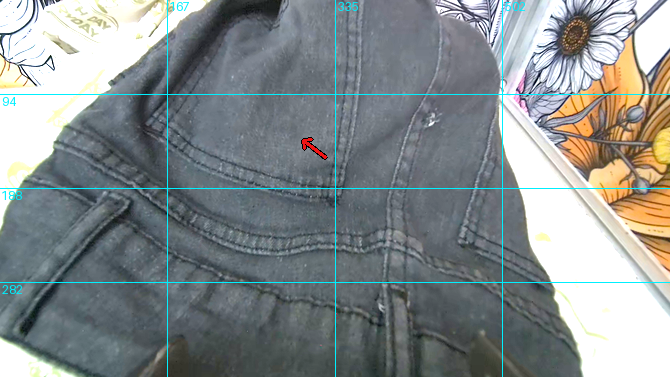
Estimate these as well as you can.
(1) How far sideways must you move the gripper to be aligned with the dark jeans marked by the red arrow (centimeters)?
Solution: left: 1.1 centimeters
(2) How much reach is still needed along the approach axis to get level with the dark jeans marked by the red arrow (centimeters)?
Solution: 8.4 centimeters
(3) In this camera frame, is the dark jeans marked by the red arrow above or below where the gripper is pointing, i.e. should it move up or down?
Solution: up
